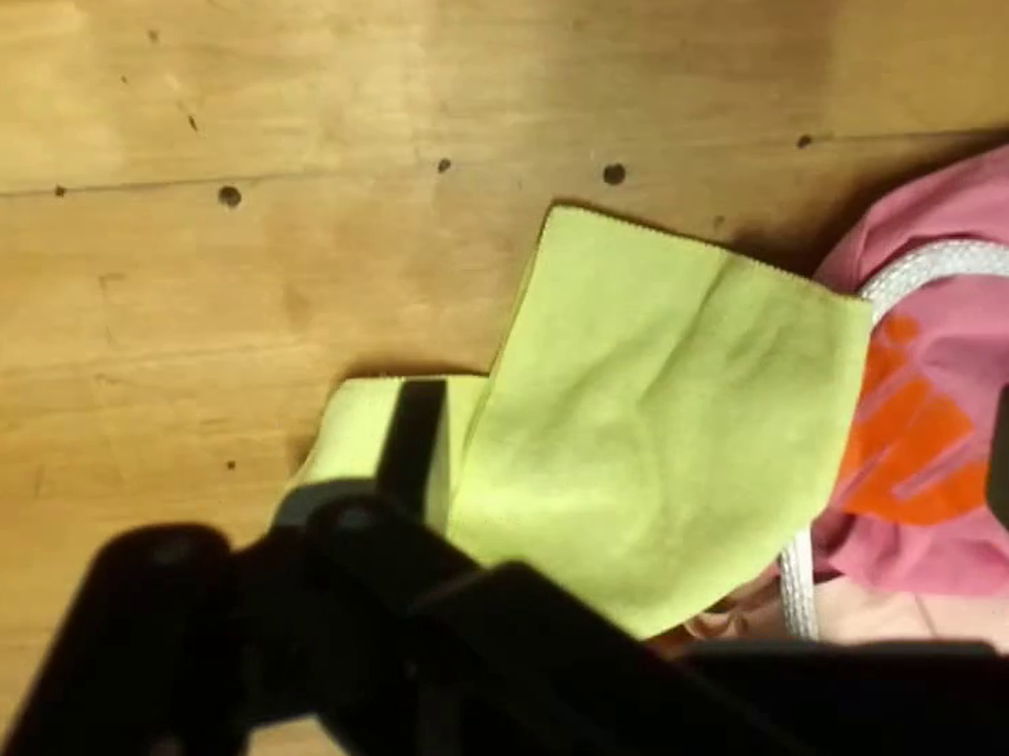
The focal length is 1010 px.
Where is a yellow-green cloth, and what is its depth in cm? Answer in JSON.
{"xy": [647, 455], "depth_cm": 42.4}
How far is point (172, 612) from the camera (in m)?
0.097
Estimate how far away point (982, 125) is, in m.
0.409
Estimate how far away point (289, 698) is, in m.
0.115
